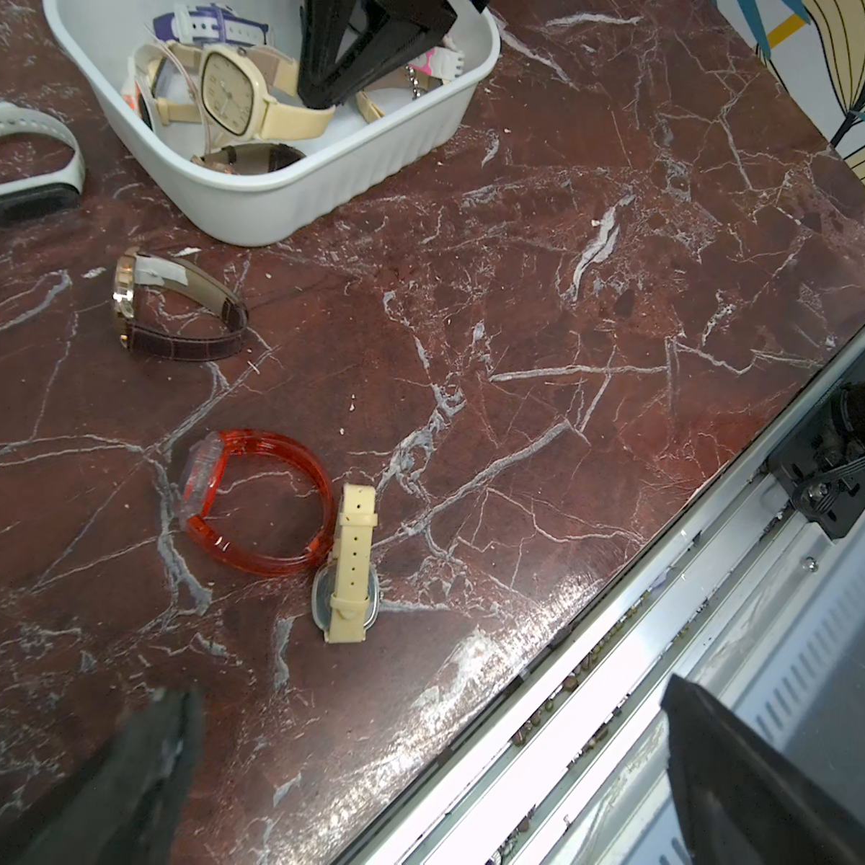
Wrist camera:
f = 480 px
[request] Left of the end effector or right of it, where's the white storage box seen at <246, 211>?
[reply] Hmm, left.
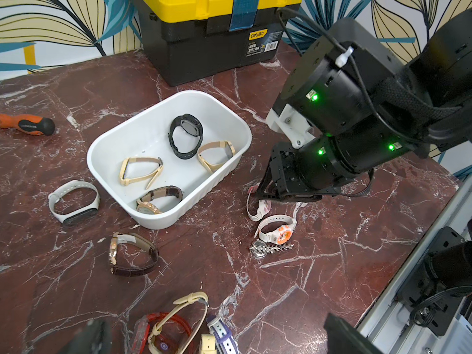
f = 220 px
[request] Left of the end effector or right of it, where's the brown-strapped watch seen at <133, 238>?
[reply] Hmm, left.
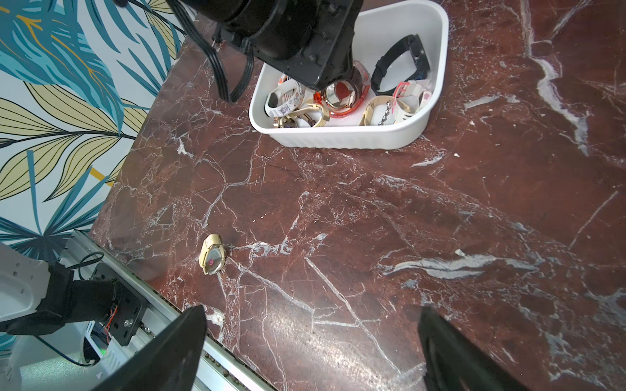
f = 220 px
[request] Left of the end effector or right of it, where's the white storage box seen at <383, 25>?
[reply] Hmm, right.
